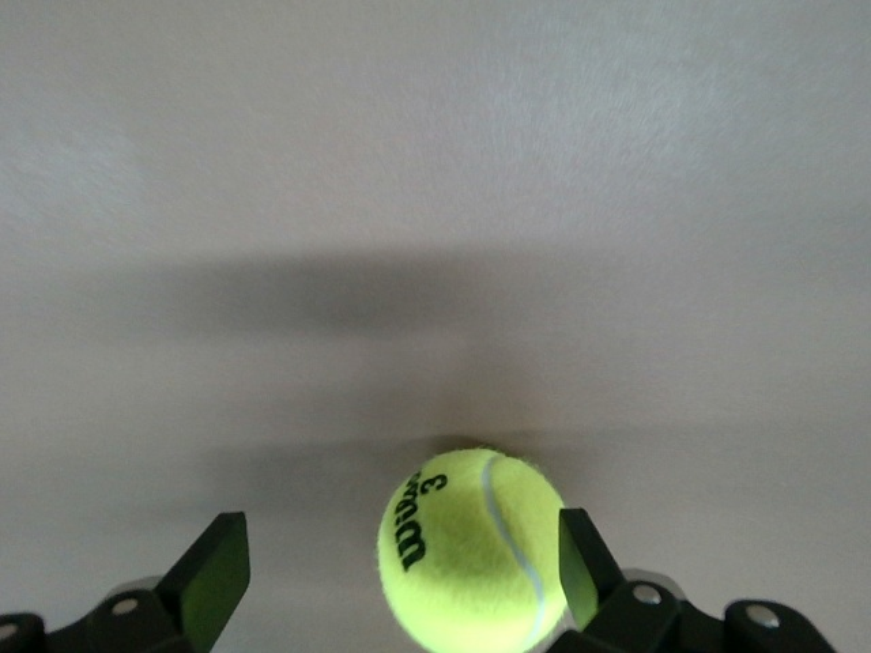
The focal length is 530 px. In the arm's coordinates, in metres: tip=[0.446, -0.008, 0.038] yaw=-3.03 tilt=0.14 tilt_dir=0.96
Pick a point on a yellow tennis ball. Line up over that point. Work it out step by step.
Yellow tennis ball: pixel (472, 548)
Going straight down, the gripper lands at: (406, 511)
Offset right in the image: about 0.022 m
Offset up in the image: about -0.003 m
Image right, in the arm's axes = (cos(yaw), sin(yaw)) = (cos(-3.03), sin(-3.03)) = (-0.994, -0.111)
Image up, in the arm's axes = (-sin(yaw), cos(yaw)) = (0.111, -0.994)
Move = offset right * image right + offset up * image up = 0.022 * (-0.994, -0.111) + (-0.003) * (0.111, -0.994) = (-0.022, 0.001) m
Target = tip + move = (0.446, -0.008) + (-0.022, 0.001) = (0.424, -0.007) m
Length of the move = sqrt((-0.022)^2 + 0.001^2) = 0.022 m
Already lined up (within 0.02 m)? 0.022 >= 0.02, so no
